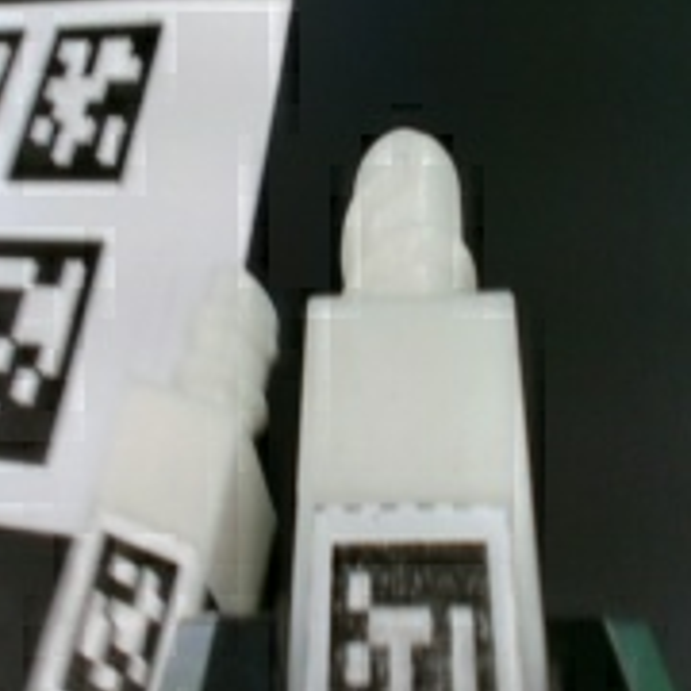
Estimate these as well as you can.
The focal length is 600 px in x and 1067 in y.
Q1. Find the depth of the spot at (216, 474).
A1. Estimated at 13.3 cm.

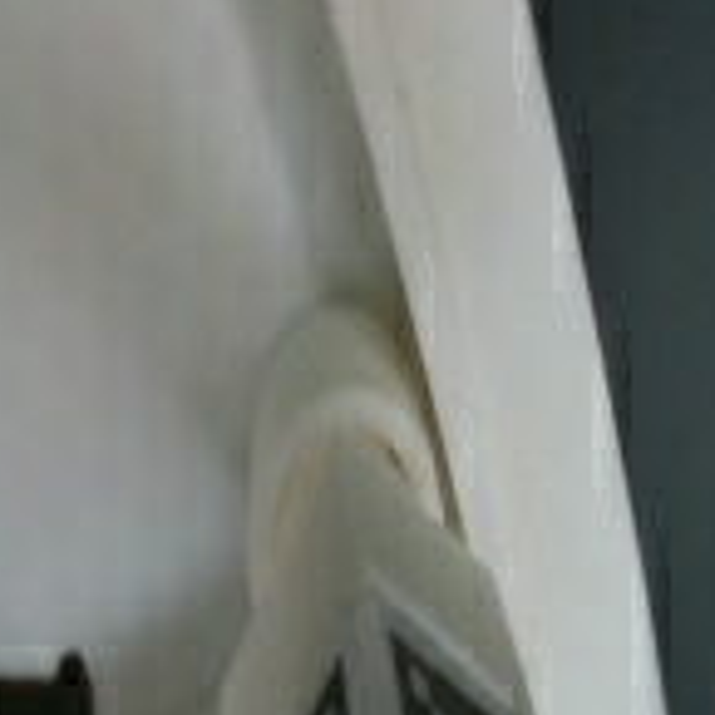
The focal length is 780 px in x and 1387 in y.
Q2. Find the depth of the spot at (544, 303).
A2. Estimated at 12.4 cm.

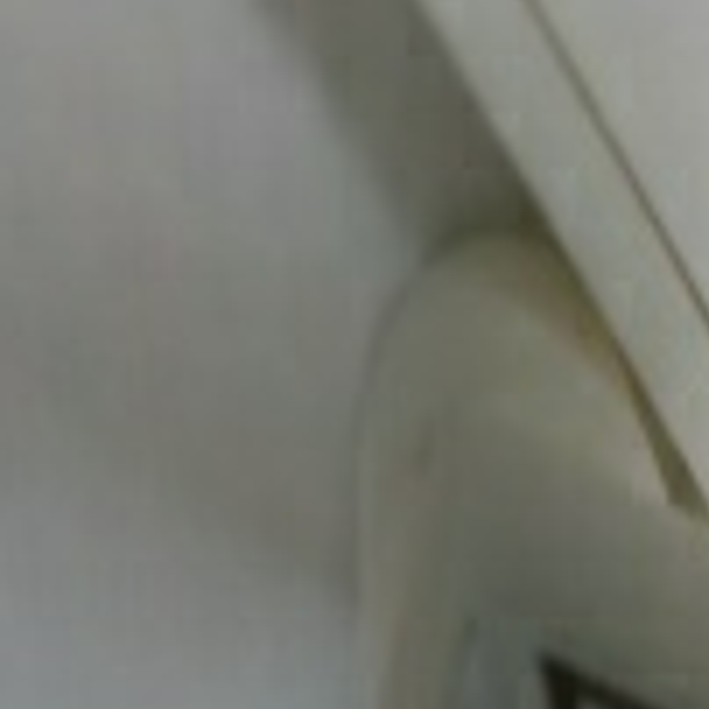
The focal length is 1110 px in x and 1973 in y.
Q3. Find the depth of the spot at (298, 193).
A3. Estimated at 12.8 cm.

